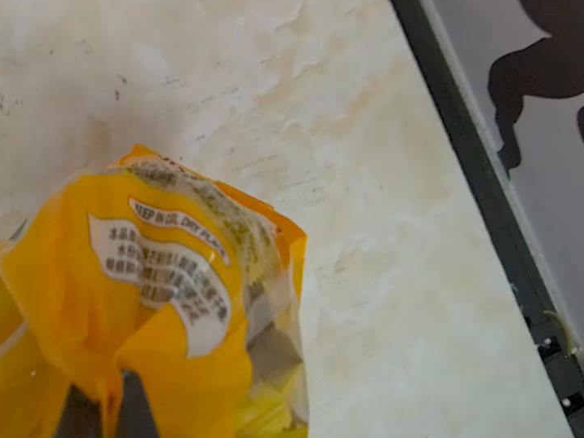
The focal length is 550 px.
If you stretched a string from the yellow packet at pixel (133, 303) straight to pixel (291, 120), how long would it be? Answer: Around 239 mm
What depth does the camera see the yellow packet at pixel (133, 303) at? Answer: Around 101 mm
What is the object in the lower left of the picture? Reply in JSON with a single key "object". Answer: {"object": "yellow plastic packet"}
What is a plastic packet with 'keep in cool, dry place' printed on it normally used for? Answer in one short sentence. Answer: It is normally used to hold and protect a product, such as food, until it is needed.
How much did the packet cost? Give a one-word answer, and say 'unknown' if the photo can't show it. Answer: Unknown
